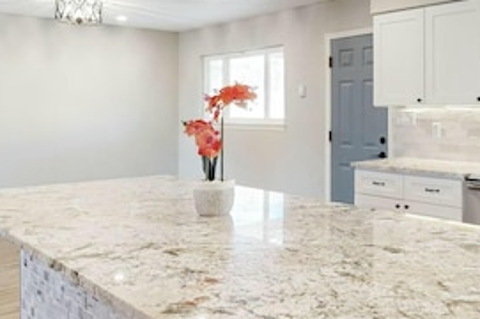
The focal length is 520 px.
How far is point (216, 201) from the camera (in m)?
1.908
